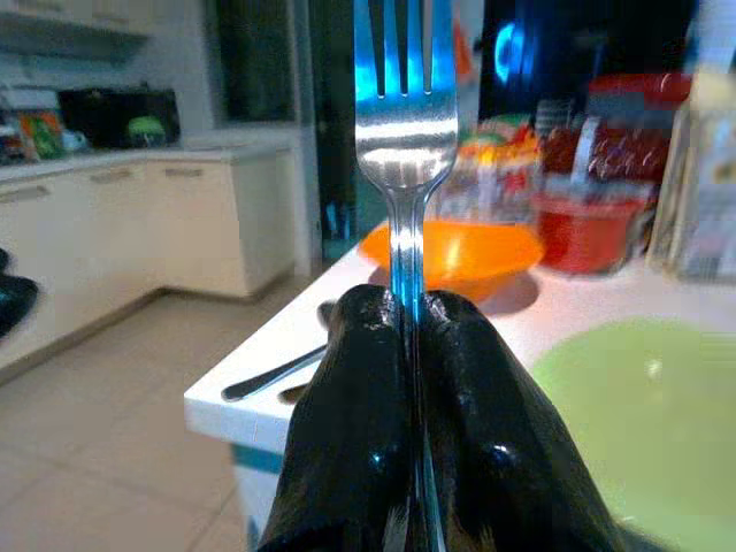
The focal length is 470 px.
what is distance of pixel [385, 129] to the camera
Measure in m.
That's 0.118 m.
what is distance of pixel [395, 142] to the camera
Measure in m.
That's 0.117 m.
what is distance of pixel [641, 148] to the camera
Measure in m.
That's 0.542 m.
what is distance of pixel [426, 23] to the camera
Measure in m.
That's 0.121 m.
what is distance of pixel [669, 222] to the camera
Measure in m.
That's 0.516 m.
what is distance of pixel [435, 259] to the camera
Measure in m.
That's 0.523 m.
